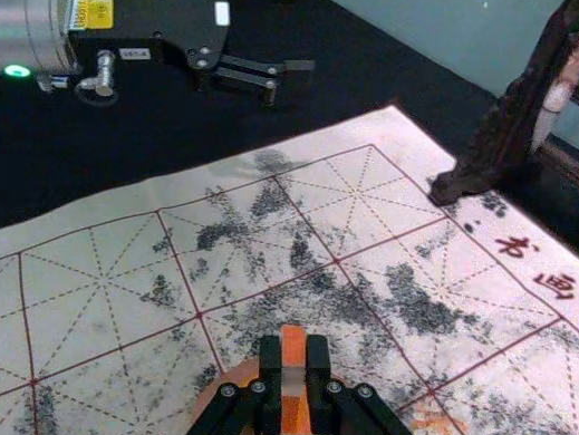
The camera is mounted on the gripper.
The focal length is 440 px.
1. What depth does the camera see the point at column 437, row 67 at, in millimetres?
489 mm
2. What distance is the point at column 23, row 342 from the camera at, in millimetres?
255 mm
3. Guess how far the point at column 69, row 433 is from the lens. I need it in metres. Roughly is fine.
0.22 m
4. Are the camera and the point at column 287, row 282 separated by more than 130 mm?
yes
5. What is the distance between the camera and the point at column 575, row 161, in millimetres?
284 mm
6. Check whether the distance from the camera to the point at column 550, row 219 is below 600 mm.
yes
